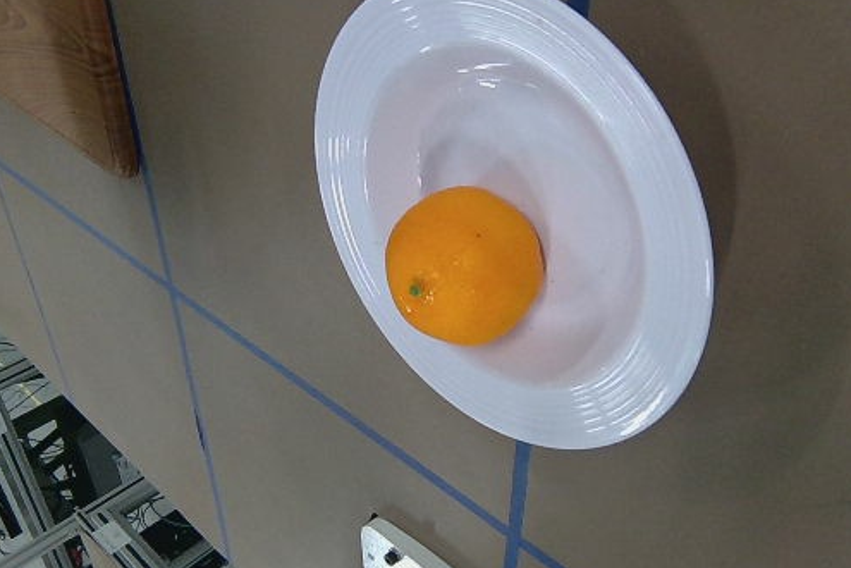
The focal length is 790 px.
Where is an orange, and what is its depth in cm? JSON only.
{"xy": [465, 257], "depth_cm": 34.0}
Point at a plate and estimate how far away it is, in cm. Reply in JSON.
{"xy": [465, 76], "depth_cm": 34.0}
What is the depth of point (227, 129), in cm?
53.2
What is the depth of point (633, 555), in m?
0.424
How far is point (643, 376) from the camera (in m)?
0.320
